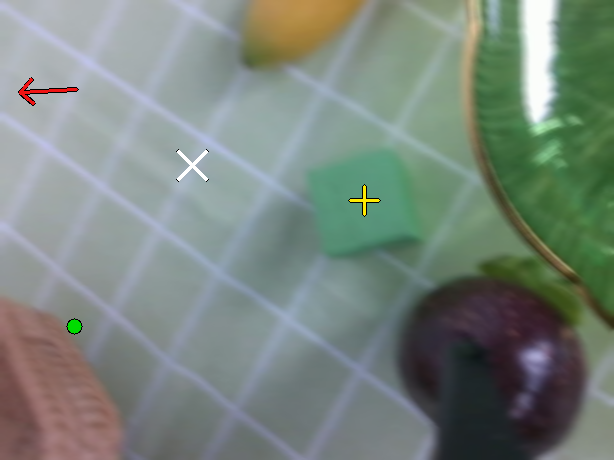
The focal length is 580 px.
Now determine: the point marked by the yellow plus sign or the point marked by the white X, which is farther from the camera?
the point marked by the white X
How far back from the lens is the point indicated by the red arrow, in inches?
13in
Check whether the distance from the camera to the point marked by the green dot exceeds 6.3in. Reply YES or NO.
YES
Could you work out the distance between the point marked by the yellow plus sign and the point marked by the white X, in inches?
4in
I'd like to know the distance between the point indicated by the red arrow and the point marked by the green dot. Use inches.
5in
